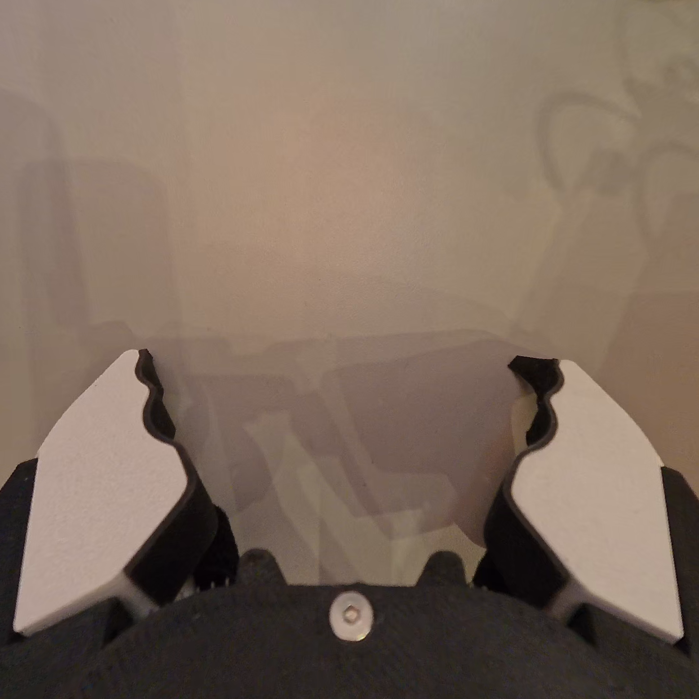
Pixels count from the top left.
### does pixel (342, 448) sit further than 17 cm away from the lens
No

### Please tell me the depth of pixel (227, 22) as seen from the camera. In centimeters, please. A rough figure will do.
16

### Compute the depth of pixel (389, 119) in camera coordinates. In centimeters, please. A rough figure will do.
15

### From where this photo was taken, how far away is pixel (171, 61) in centimeters? A rough figure will do.
15

### In this picture, how far from the camera is pixel (524, 278) in centimeters? A rough figure will do.
14

